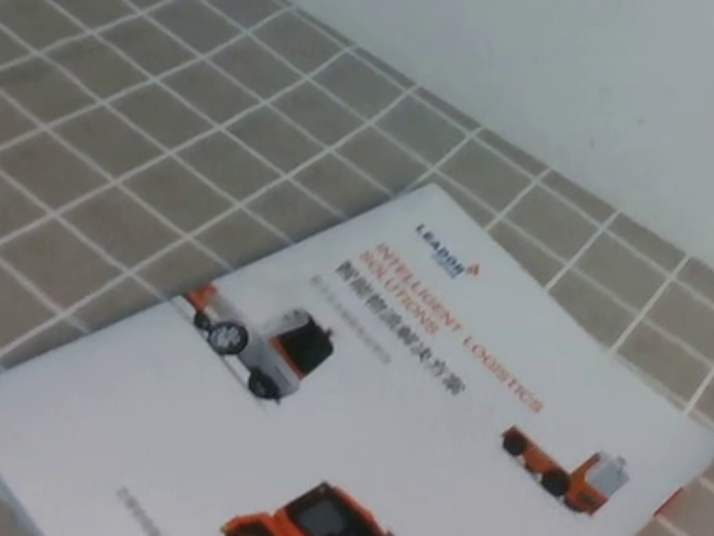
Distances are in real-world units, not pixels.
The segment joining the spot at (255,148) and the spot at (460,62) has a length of 14 cm.
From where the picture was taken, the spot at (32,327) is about 47 cm away.
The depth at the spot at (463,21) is 63 cm.
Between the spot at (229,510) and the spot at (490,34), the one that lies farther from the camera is the spot at (490,34).
